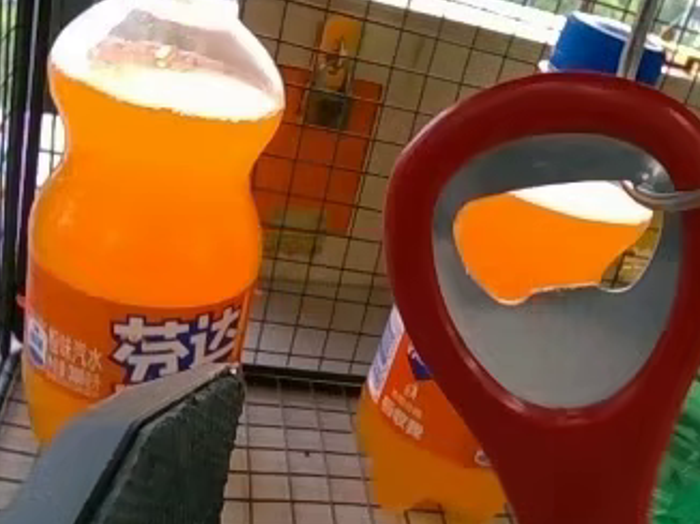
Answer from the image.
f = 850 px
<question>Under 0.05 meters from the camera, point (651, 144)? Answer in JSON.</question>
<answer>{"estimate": false}</answer>
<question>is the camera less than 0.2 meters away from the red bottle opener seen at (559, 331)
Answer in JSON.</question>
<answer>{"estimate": true}</answer>
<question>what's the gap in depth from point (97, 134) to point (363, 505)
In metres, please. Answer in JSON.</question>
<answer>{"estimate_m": 0.057}</answer>
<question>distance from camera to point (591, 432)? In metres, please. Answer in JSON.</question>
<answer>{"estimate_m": 0.115}</answer>
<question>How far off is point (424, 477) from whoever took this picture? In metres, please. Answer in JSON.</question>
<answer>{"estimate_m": 0.268}</answer>
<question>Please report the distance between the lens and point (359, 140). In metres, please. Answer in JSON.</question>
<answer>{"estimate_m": 0.380}</answer>
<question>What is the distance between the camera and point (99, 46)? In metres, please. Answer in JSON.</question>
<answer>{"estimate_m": 0.216}</answer>
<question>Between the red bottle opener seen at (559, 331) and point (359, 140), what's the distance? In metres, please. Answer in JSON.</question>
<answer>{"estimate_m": 0.270}</answer>
